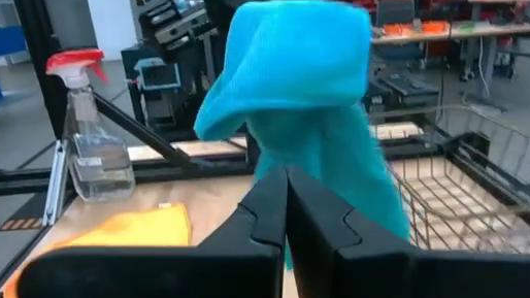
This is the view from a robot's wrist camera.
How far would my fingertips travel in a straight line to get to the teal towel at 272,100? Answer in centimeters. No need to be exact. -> 3 cm.
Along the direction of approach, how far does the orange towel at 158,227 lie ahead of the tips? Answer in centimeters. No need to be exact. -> 29 cm.
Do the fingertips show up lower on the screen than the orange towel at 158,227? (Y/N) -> N.
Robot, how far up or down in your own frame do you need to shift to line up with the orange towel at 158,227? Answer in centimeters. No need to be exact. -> 25 cm down.
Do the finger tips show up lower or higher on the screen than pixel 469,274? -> Higher.
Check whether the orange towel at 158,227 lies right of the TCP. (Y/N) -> N.
